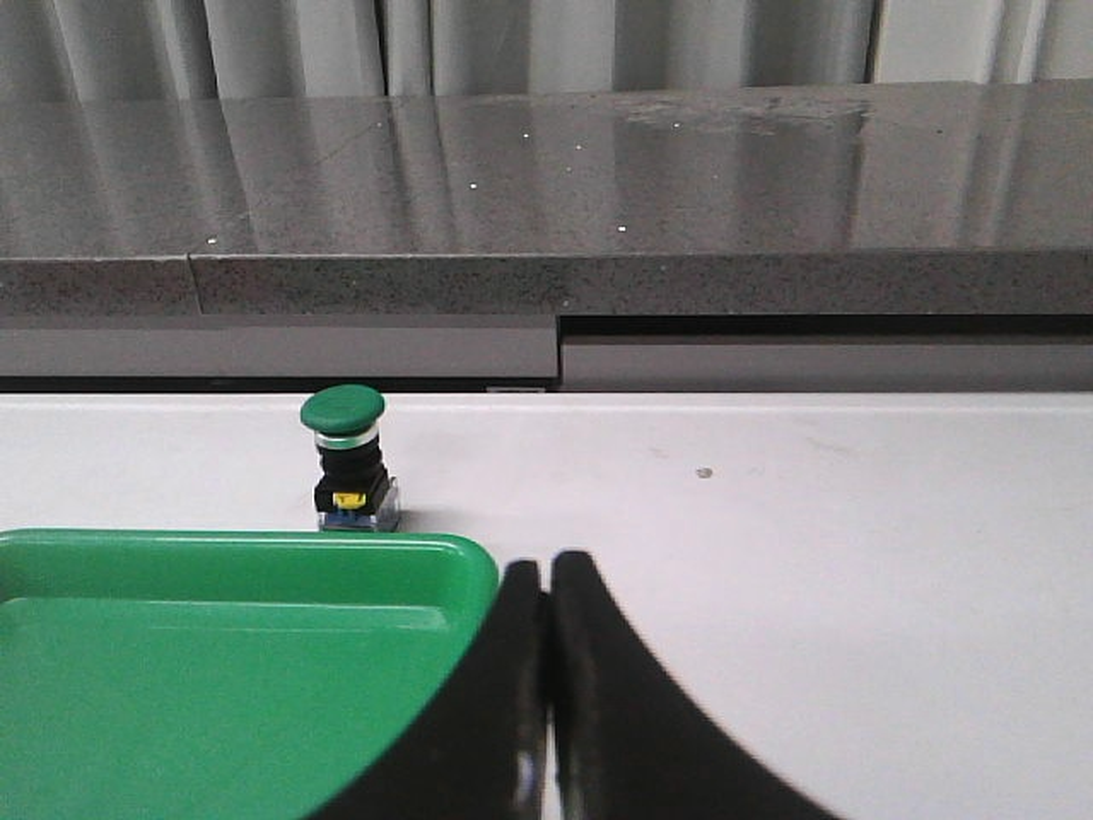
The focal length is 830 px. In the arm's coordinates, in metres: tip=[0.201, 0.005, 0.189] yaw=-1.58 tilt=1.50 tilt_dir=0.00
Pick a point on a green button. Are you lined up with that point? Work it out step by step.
Green button: at (347, 409)
Where the gripper would land if it went straight down: below the image
Gap right in the image ≈ -0.101 m
Gap up in the image ≈ 0.253 m
Image right, in the arm's axes = (cos(yaw), sin(yaw)) = (cos(-1.58), sin(-1.58)) = (-0.009, -1.000)
Image up, in the arm's axes = (-sin(yaw), cos(yaw)) = (1.000, -0.009)
Move = gap right × image right + gap up × image up = -0.101 × (-0.009, -1.000) + 0.253 × (1.000, -0.009) = (0.254, 0.099) m
Target = tip + move = (0.201, 0.005) + (0.254, 0.099) = (0.455, 0.104) m
Length of the move = √(0.254² + 0.099²) = 0.273 m
Lined up (within 0.02 m)? 0.273 ≥ 0.02, so no
